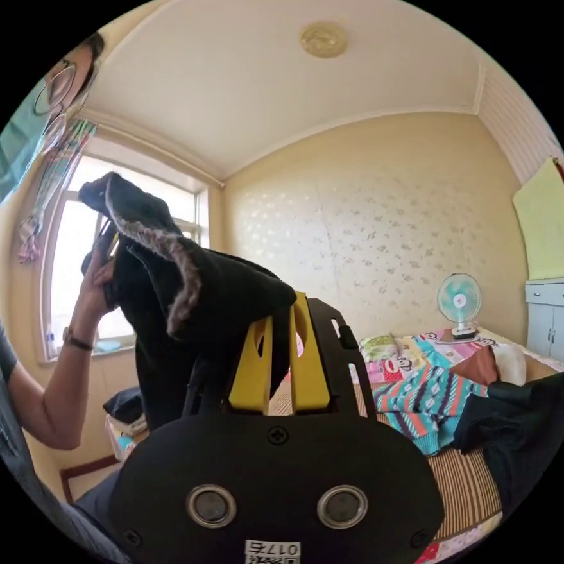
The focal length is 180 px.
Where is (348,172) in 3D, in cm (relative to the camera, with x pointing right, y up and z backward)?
(85.2, 142.8, -201.4)

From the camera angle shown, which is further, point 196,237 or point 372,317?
point 196,237

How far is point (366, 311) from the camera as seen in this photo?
191.9 centimetres

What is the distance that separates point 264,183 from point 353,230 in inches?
61.48

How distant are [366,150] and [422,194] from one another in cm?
92.5

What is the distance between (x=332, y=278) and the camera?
2.113 m

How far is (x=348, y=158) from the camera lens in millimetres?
2006

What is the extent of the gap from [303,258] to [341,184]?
3.575ft

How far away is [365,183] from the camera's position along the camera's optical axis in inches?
75.45

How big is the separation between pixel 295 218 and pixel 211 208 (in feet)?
4.899

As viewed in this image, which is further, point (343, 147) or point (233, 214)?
point (233, 214)

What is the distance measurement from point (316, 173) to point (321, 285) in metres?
1.528

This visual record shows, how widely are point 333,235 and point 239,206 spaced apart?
1.665 meters

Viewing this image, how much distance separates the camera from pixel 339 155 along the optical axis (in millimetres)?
2063

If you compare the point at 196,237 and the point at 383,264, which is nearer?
the point at 383,264

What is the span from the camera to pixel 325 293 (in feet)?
7.039

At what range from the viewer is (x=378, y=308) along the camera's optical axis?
6.096 ft

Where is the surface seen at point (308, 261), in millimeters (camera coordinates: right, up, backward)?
(332, 261, -2256)

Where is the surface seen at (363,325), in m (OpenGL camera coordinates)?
(0.954, -0.495, -1.932)

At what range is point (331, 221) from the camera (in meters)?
2.125

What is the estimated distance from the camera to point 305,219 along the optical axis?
7.476 feet
